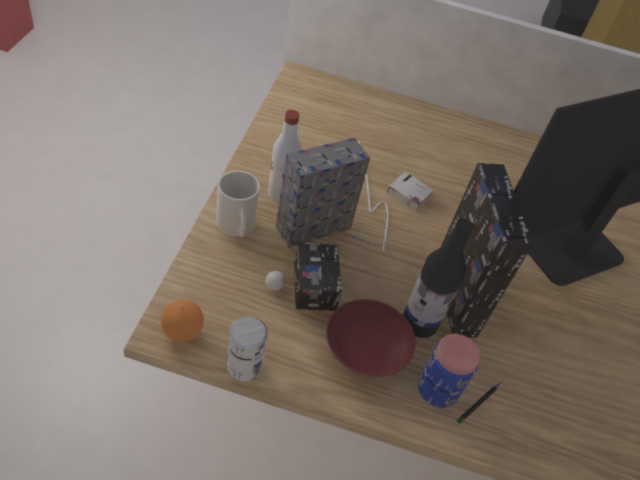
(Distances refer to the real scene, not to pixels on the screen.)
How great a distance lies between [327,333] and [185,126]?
161.6 centimetres

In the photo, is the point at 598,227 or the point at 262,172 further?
the point at 262,172

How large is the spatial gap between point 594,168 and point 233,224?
73.4 centimetres

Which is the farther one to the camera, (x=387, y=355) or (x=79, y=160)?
(x=79, y=160)

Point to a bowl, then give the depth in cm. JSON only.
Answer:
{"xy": [370, 338], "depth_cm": 132.9}

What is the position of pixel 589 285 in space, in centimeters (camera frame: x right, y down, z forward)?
(60.4, 10.2, 151.2)

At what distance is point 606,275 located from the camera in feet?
5.052

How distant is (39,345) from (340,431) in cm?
90.8

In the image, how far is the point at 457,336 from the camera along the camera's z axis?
1.199 meters

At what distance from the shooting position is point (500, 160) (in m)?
1.750

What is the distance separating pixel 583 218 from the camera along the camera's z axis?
147.5cm

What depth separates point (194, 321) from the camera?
4.027 ft

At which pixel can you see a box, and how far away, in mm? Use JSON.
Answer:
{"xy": [410, 191], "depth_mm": 1587}

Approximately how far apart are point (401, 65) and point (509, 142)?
0.355 m

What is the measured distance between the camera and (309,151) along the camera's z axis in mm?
1337

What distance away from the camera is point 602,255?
1.566 m

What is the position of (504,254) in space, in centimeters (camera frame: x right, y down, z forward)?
(31.8, 2.5, 116.4)

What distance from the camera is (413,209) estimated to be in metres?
1.582

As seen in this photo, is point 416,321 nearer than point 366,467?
Yes
